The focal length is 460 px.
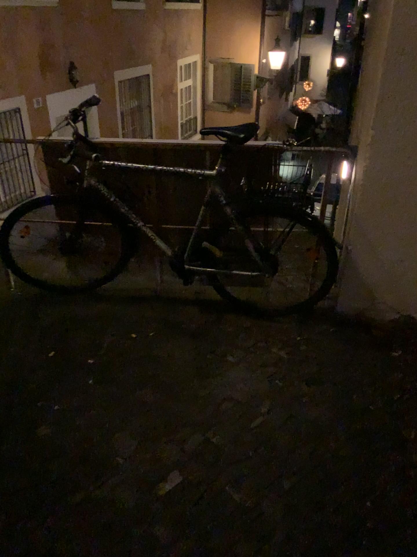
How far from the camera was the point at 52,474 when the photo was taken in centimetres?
168

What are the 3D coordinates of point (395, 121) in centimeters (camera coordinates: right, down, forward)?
(79, -64, 194)

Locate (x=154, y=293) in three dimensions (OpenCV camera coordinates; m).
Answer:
(-0.32, 0.13, 2.78)

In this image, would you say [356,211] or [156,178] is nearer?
[356,211]

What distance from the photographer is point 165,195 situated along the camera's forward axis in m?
2.50

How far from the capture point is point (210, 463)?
172cm

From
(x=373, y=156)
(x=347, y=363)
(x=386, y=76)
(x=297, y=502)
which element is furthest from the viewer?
(x=347, y=363)

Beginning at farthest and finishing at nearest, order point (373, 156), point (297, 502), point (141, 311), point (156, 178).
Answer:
point (141, 311)
point (156, 178)
point (373, 156)
point (297, 502)

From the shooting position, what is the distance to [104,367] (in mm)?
2197

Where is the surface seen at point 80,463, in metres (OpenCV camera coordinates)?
(-0.48, 0.72, 1.72)

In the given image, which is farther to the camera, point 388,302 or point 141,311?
point 141,311

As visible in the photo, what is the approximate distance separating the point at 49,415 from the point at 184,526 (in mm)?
756

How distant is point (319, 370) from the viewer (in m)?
2.19

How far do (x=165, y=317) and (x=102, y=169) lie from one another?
883mm

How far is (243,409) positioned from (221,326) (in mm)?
610

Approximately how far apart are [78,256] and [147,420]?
3.95ft

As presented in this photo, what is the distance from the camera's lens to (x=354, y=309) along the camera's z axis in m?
2.47

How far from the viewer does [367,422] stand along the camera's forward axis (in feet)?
6.20

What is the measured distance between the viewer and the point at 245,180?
85.1 inches

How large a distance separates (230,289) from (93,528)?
1601 millimetres

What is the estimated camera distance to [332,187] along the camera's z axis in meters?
3.60

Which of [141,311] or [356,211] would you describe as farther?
[141,311]

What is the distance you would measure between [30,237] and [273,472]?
1.76m
